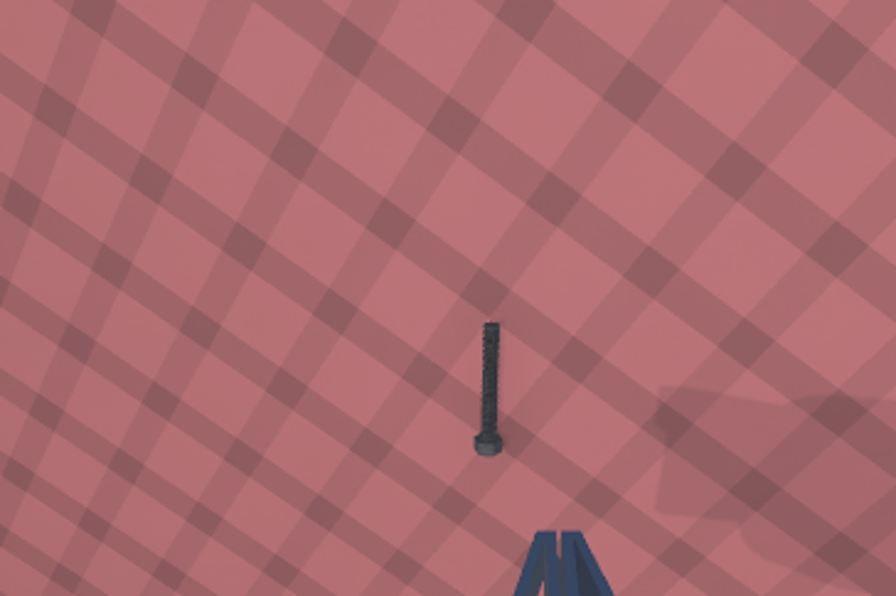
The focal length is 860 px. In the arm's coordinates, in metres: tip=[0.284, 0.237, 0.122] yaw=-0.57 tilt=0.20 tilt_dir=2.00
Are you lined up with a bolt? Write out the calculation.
Bolt: pixel (491, 365)
Where the gripper would land: (589, 393)
Offset right in the image ≈ -0.022 m
Offset up in the image ≈ 0.007 m
Image right, in the arm's axes = (cos(yaw), sin(yaw)) = (cos(-0.57), sin(-0.57)) = (0.842, -0.540)
Image up, in the arm's axes = (-sin(yaw), cos(yaw)) = (0.540, 0.842)
Move = offset right * image right + offset up * image up = -0.022 * (0.842, -0.540) + 0.007 * (0.540, 0.842) = (-0.015, 0.018) m
Goal = tip + move = (0.284, 0.237) + (-0.015, 0.018) = (0.269, 0.255) m
Distance to move = sqrt((-0.015)^2 + 0.018^2) = 0.023 m
Lined up (within 0.02 m)? 0.023 >= 0.02, so no
